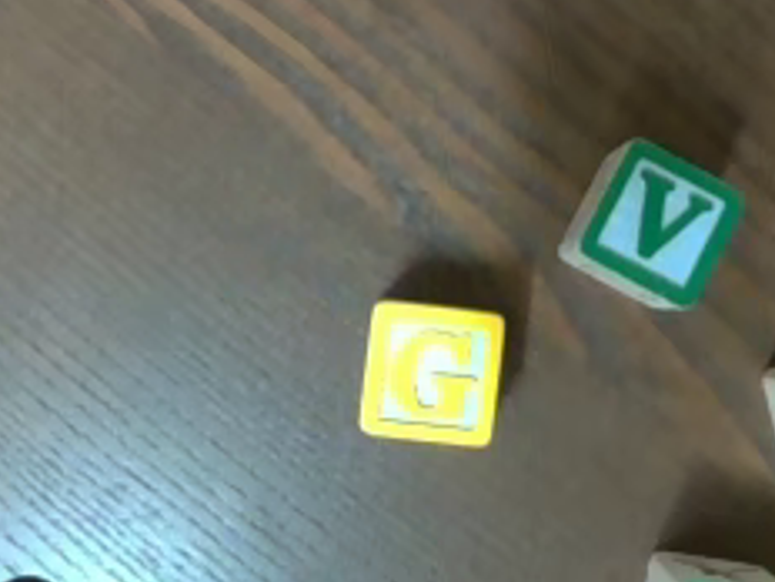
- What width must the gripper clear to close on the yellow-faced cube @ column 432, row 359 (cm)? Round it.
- 3 centimeters or so.
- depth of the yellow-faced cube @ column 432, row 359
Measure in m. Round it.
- Roughly 0.24 meters.
